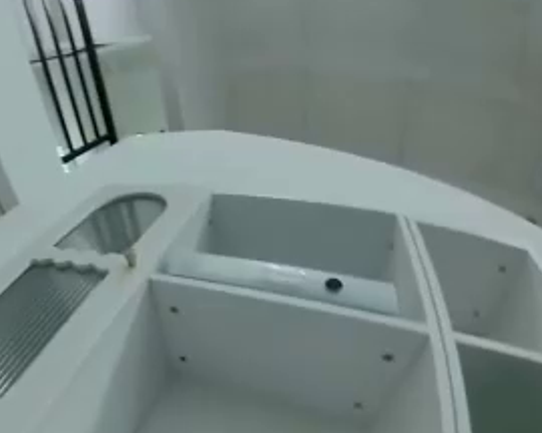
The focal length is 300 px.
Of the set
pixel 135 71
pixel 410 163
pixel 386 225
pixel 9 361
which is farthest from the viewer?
pixel 410 163

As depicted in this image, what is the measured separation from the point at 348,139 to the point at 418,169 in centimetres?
91.1

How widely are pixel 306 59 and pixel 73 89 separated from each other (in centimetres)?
247.2

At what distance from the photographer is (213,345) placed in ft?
1.492

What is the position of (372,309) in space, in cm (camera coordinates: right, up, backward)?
(13.5, -11.2, -39.6)

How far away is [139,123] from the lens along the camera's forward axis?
136.68 inches

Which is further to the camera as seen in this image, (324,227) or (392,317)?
(324,227)

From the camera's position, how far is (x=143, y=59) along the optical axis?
3.481 m

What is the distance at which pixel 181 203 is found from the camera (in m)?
0.618

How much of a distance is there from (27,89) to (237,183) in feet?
4.690

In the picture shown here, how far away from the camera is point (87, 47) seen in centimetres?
231.9

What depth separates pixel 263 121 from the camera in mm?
4018

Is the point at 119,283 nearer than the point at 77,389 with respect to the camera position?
No

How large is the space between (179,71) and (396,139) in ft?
8.623

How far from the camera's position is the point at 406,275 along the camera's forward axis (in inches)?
20.39

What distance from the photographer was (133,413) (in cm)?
36.8

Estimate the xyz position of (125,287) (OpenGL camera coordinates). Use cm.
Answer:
(-19.5, -9.0, -37.5)

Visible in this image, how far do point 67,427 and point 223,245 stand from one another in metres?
0.528

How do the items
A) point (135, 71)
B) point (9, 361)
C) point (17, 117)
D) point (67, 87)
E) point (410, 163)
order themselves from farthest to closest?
point (410, 163), point (135, 71), point (67, 87), point (17, 117), point (9, 361)

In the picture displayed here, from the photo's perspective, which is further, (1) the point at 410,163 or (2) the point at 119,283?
(1) the point at 410,163

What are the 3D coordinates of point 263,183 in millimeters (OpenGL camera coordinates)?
(-29, 147, -1438)

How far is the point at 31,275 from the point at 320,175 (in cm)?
135.3

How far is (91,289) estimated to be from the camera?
0.375 meters
